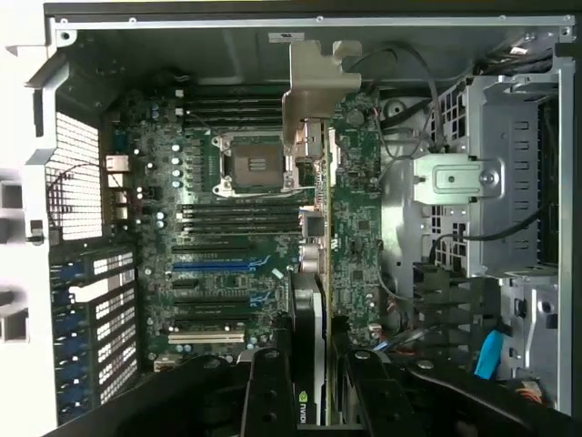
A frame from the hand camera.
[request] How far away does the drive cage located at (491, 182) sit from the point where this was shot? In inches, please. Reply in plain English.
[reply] From where the picture was taken, the drive cage located at (491, 182) is about 13.4 inches away.
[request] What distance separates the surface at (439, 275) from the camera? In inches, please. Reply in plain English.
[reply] The distance from the camera to the surface at (439, 275) is 13.8 inches.
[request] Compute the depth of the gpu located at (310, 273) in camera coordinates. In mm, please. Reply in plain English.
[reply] The camera is separated from the gpu located at (310, 273) by 154 millimetres.
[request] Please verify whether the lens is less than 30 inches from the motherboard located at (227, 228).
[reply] Yes.
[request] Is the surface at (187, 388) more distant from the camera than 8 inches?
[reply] No.
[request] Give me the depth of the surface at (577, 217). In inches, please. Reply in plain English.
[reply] The surface at (577, 217) sits 10.9 inches from the camera.
